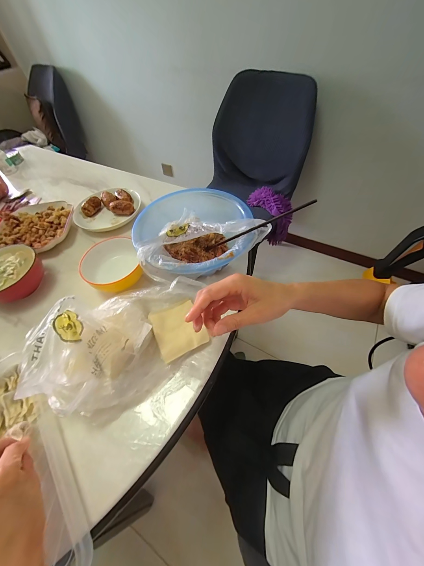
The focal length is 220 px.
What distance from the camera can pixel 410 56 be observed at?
26.52 inches

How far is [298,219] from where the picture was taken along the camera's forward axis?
4.716ft

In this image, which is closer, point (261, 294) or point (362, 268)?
point (261, 294)

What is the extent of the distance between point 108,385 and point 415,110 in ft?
4.440

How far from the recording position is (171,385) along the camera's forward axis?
14.10 inches

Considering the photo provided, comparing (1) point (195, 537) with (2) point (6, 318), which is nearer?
(2) point (6, 318)

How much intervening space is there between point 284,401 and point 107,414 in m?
0.366

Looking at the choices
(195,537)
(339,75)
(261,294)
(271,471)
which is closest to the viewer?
(261,294)

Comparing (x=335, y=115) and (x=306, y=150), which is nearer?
(x=335, y=115)

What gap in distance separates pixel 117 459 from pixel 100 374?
110 mm

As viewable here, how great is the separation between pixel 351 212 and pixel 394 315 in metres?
1.264

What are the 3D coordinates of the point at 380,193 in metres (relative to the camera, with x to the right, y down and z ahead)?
(0.912, -0.494, 1.231)

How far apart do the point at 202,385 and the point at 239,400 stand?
0.220 metres

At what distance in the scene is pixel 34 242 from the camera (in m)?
0.513

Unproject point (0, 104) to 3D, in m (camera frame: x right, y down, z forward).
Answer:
(-1.485, -1.256, 1.452)

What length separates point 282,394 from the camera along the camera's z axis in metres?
0.527

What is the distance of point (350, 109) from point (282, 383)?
1.048 meters

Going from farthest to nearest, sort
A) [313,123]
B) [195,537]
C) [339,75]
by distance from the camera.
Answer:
[313,123]
[195,537]
[339,75]

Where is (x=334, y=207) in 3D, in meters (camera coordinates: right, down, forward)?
(0.728, -0.456, 1.349)

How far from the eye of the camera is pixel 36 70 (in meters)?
1.328

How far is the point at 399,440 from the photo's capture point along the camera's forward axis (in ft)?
0.720

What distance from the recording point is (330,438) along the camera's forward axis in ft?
1.114

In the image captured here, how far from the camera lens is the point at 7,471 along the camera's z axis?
0.748 feet
